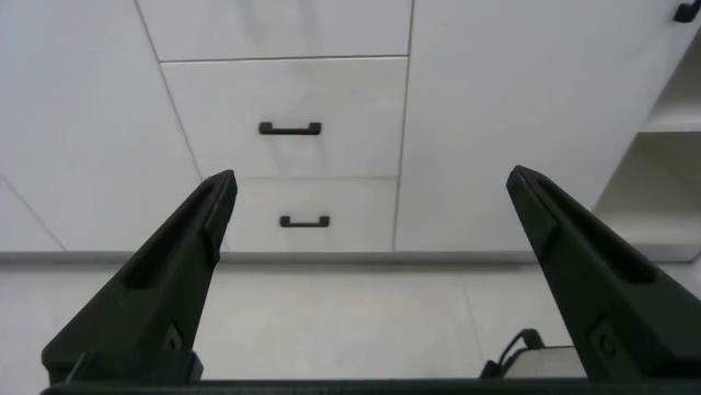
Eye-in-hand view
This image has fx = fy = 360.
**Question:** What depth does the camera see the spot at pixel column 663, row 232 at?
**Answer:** Approx. 80.0 centimeters

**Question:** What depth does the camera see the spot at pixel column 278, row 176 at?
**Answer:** Approx. 66.6 centimeters

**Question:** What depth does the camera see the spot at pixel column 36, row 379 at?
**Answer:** Approx. 70.7 centimeters

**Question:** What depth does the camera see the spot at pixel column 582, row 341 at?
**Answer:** Approx. 9.1 centimeters

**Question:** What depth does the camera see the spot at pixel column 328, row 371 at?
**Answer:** Approx. 70.7 centimeters

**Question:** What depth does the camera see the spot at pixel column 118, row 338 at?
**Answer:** Approx. 6.8 centimeters

